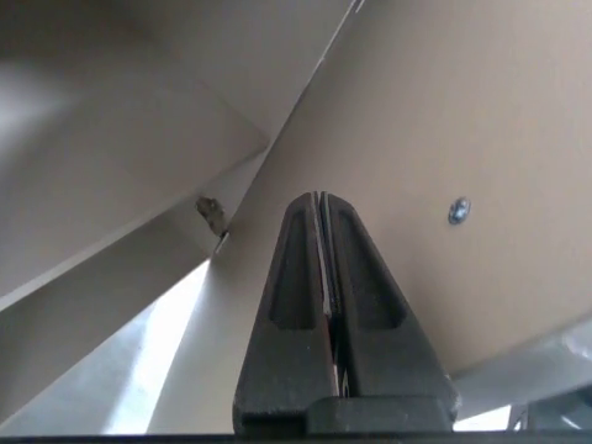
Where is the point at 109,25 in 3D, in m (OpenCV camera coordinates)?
(-0.230, -0.242, 0.489)

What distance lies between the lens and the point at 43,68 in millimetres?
397

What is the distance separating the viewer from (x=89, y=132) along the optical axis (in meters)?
0.380

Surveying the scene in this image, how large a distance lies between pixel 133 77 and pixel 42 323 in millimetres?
339

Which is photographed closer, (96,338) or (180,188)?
(180,188)

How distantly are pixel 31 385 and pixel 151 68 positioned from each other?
1.341 ft

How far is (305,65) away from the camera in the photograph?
0.435m

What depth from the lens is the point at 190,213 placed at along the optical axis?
0.640 m

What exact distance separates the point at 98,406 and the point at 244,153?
0.449 m

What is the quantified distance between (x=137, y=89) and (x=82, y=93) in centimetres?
6.2

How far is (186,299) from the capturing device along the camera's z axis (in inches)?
29.80

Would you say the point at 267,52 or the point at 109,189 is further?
the point at 267,52

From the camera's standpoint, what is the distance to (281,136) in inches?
19.40

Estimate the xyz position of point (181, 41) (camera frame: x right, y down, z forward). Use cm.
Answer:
(-14.3, -22.6, 50.2)

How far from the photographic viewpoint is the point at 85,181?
34.8 centimetres

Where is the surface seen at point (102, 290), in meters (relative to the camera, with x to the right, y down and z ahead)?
(-0.282, 0.100, 0.581)

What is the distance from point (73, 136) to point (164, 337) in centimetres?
44.1

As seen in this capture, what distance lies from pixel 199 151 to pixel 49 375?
33.9 cm

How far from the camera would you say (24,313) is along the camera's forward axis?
1.678ft

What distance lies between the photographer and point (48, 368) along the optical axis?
493 millimetres

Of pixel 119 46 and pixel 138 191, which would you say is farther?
pixel 119 46
